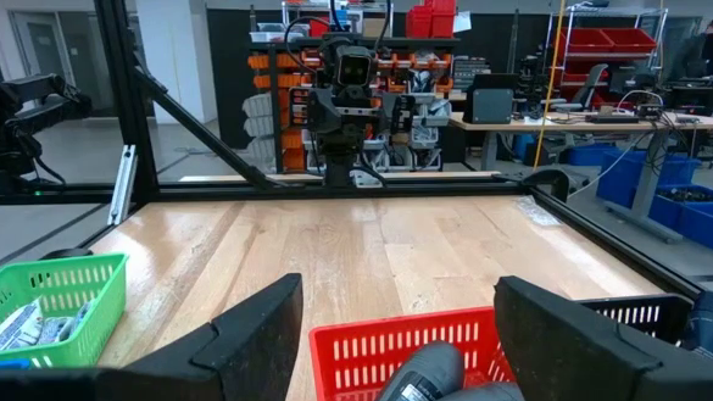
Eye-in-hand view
Along the tool's pointing axis, how far past the tip is the red basket at pixel (362, 349)? -> 14.7 cm
What lateral and vertical jog brings the TCP onto the line toward the red basket at pixel (362, 349)? -> left by 0.7 cm and down by 13.8 cm
